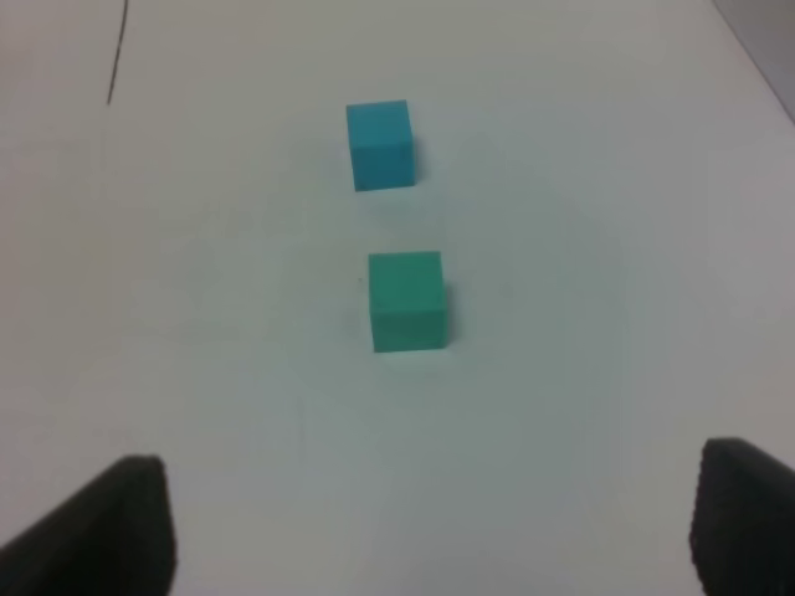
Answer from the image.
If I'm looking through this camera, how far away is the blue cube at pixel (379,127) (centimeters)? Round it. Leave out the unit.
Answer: 49
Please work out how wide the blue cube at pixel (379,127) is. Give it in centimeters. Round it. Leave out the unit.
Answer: 4
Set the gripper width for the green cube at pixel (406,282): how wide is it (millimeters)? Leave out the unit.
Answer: 40
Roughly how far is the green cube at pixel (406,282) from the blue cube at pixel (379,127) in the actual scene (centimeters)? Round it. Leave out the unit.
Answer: 13
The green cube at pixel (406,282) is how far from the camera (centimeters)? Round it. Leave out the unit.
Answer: 41
